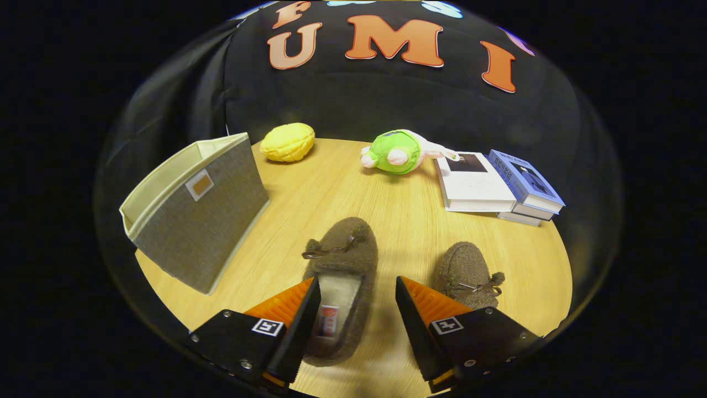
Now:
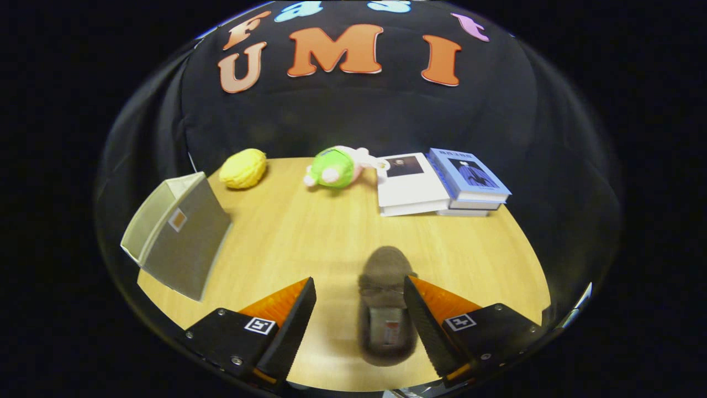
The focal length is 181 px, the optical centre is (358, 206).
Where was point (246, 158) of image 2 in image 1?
[294, 130]
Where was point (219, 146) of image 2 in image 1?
[260, 123]
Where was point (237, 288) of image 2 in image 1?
[265, 278]
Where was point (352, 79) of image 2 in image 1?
[413, 70]
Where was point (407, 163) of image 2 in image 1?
[469, 160]
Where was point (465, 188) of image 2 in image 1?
[532, 192]
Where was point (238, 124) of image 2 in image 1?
[284, 102]
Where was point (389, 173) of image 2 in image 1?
[451, 167]
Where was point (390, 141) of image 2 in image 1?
[445, 137]
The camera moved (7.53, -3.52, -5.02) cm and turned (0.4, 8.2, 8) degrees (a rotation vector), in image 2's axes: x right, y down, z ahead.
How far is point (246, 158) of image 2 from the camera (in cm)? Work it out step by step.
In image 1: (294, 130)
Lens distortion: too large to triangulate
Estimated depth ≈ 47.3 cm
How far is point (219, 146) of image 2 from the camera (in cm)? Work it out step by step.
In image 1: (260, 123)
Lens distortion: too large to triangulate
Estimated depth ≈ 71.9 cm
